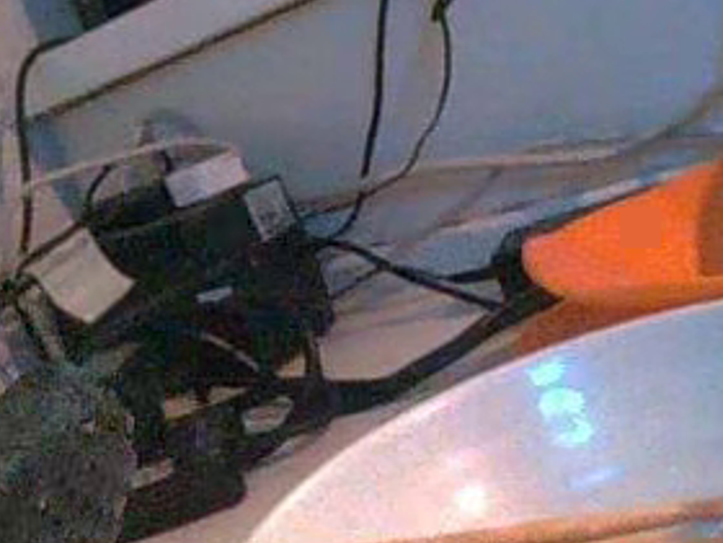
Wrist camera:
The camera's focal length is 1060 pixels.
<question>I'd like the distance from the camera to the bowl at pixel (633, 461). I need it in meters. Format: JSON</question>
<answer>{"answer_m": 0.240}</answer>
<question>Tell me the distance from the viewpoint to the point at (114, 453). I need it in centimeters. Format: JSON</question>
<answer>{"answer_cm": 9.7}</answer>
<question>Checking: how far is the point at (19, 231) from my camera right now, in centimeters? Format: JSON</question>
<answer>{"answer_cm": 76.8}</answer>
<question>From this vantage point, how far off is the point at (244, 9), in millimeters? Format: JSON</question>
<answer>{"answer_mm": 654}</answer>
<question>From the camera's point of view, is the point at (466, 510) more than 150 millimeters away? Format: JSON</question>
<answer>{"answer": true}</answer>
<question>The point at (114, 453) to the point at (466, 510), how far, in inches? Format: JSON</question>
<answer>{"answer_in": 6.2}</answer>
